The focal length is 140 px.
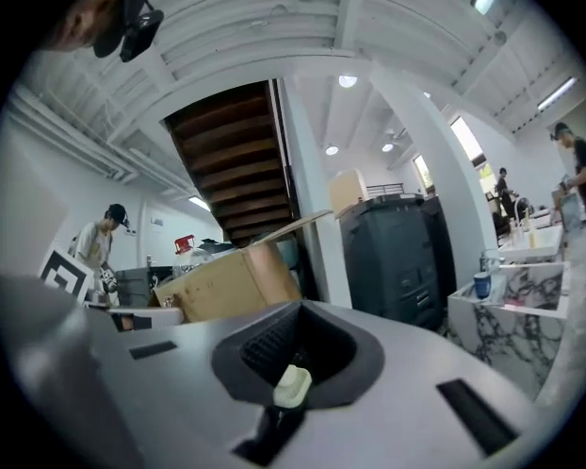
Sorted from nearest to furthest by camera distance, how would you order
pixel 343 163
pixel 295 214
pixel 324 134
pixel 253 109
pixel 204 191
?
pixel 253 109 → pixel 204 191 → pixel 295 214 → pixel 324 134 → pixel 343 163

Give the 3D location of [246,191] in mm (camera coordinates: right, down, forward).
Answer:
(-666, -613, 1936)

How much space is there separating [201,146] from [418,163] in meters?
7.130

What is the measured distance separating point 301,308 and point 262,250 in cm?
41.1

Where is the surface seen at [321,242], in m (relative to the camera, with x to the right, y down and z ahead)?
(0.133, 0.040, 0.650)

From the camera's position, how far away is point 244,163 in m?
1.727

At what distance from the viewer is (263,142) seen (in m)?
1.532

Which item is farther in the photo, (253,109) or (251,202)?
(251,202)

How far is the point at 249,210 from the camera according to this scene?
2.162 m

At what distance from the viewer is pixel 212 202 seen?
6.458ft

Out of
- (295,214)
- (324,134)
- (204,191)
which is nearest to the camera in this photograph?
(204,191)

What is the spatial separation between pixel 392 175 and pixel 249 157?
5.724 meters

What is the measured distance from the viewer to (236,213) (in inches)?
85.13

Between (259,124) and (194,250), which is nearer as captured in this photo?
(194,250)

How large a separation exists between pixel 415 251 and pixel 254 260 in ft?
2.733

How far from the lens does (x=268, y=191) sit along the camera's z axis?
195.6 cm

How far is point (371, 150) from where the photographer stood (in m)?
4.761

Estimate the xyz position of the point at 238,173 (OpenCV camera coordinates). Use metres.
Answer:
(-0.721, -0.804, 1.741)

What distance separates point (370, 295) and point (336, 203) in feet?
5.177

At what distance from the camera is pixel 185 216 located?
289.6cm

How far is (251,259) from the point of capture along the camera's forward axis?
407mm

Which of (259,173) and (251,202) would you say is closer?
(259,173)

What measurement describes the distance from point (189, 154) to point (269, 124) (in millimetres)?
1101
